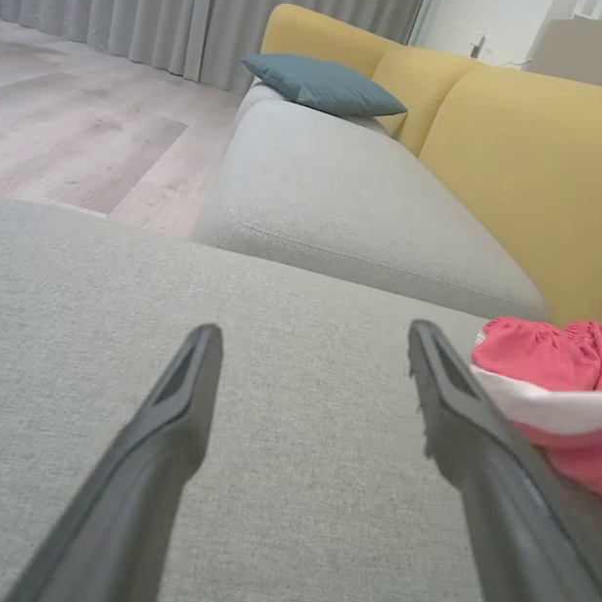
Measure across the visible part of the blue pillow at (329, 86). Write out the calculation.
Actual size ~ 65.7 cm
Edge pixels: (241, 60), (405, 110)
Size in pixels = sqrt((405 - 241)**2 + (110 - 60)**2) = 171 px
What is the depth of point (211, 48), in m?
3.41
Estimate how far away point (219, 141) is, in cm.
224.5
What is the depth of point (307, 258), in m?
0.64
